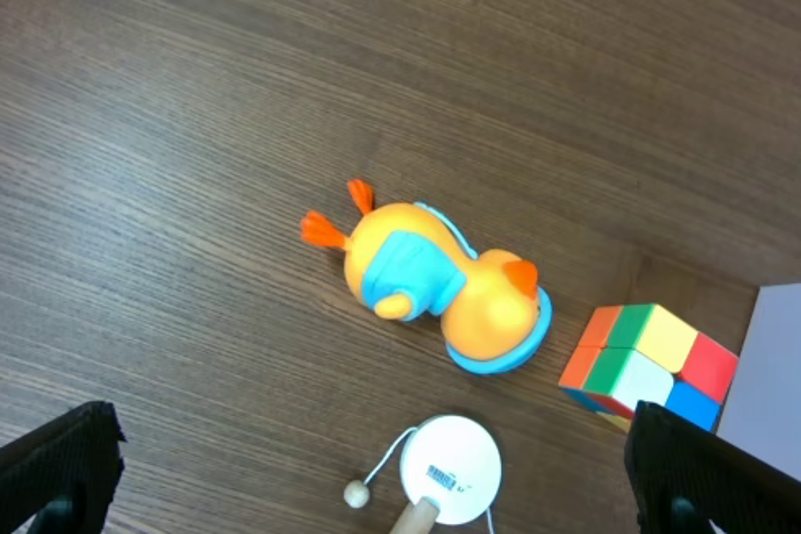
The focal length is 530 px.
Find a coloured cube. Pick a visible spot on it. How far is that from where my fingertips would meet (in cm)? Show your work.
Where the fingertips would meet: at (370, 428), depth ≈ 9.5 cm
Coloured cube: at (708, 371), depth ≈ 24.1 cm
Ahead = object depth - fingertip depth = 24.1 - 9.5 = 14.6 cm
Right of the fingertips ≈ 15.3 cm
Down from the fingertips ≈ 2.6 cm
Total distance = √(ahead² + right² + down²) = √(14.6² + 15.3² + 2.6²) = 21.3 cm
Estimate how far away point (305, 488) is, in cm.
25.3
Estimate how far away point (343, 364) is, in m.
0.27
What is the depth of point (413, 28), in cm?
30.7
